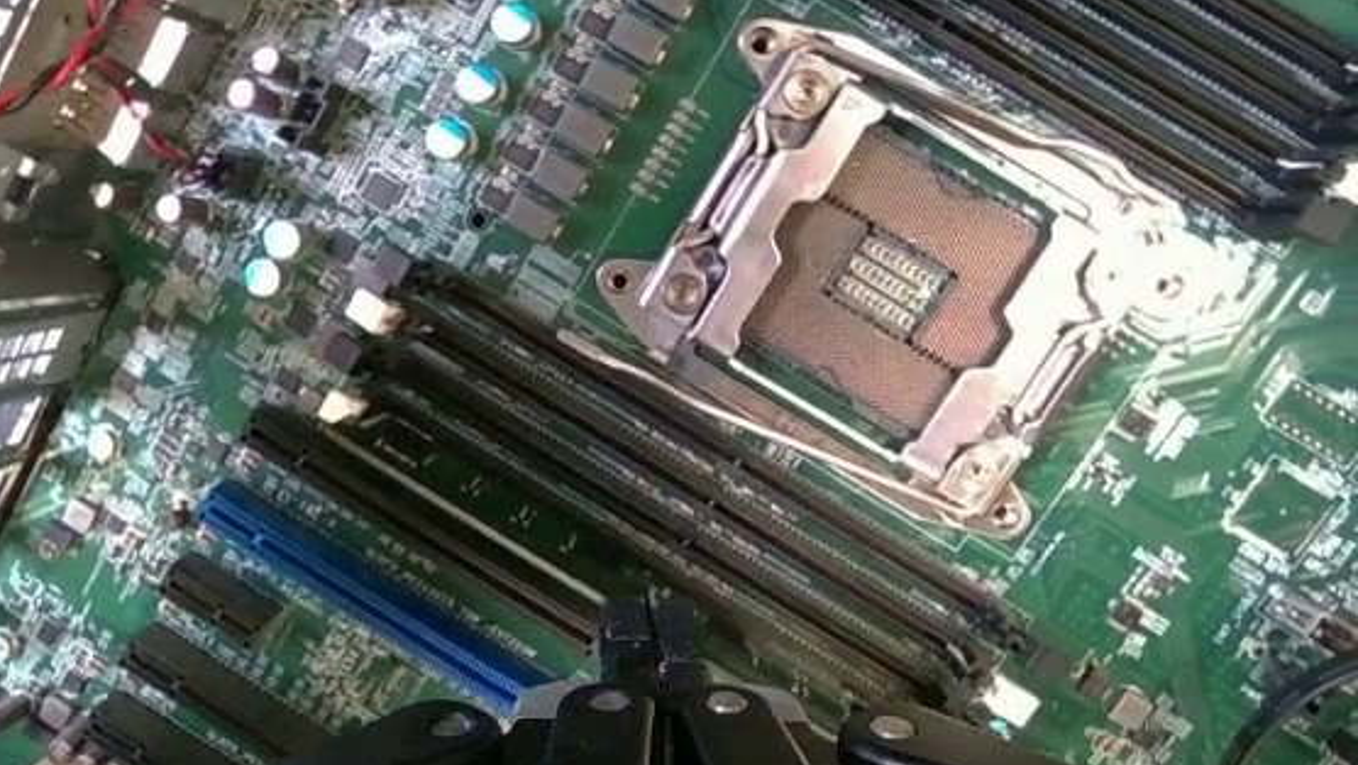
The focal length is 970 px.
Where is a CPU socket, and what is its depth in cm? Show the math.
Location: (900, 270)
Edges: (807, 445), (984, 108)
Span in pixels = √((984 − 807)² + (445 − 108)²) = 381 px
Actual span ≈ 7.5 cm
Distance = focal length × actual span / span in pixels = 970 × 7.5 / 381 = 19.1 cm
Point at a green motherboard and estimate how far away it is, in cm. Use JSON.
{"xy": [1193, 480], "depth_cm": 19.2}
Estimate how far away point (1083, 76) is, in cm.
18.5
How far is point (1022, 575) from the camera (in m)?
0.20
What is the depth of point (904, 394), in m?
0.20
